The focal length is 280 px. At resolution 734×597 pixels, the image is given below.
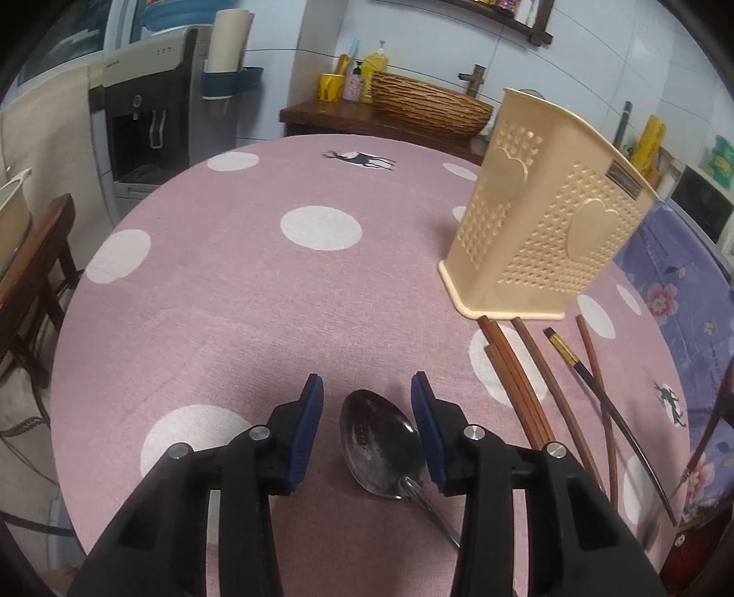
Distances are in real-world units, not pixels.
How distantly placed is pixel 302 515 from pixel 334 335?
10.1 centimetres

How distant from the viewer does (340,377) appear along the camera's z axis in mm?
147

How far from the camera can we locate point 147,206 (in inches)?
8.25

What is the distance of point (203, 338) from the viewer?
0.464 ft

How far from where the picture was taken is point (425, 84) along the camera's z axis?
0.529 meters

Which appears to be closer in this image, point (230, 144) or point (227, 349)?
point (227, 349)

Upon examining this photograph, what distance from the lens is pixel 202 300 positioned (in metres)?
0.158

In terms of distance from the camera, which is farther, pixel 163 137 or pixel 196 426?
pixel 163 137

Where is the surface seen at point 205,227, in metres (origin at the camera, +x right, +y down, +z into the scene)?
(-0.139, -0.069, 0.205)

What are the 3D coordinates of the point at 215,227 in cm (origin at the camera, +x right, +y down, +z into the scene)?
(-12.9, -6.8, 20.7)

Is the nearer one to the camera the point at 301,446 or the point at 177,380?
the point at 301,446

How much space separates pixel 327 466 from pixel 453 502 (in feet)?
0.214

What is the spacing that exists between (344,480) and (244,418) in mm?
56

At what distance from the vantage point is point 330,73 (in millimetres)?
779

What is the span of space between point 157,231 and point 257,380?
0.573 ft

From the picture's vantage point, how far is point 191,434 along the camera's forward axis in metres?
0.106

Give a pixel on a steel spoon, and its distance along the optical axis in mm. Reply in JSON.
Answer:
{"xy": [381, 443], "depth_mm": 108}

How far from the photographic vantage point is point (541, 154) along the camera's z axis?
109mm
